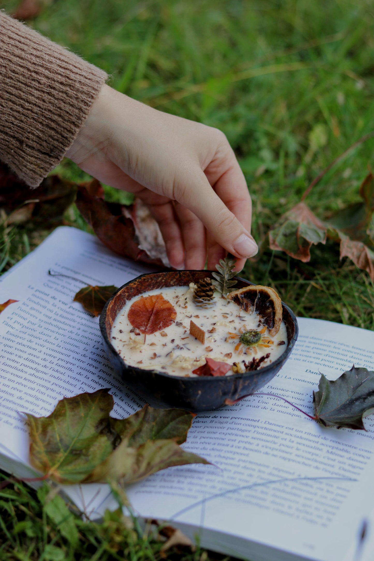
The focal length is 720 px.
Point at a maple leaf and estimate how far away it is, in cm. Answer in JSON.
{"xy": [108, 441], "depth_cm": 41.7}
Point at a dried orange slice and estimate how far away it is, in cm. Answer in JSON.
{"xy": [260, 304], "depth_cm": 48.2}
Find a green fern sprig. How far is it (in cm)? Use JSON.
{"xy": [225, 276], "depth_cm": 48.6}
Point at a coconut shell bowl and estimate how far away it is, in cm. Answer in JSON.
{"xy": [177, 385], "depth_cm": 41.4}
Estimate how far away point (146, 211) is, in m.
0.592
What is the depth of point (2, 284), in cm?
52.3
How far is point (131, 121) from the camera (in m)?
0.498
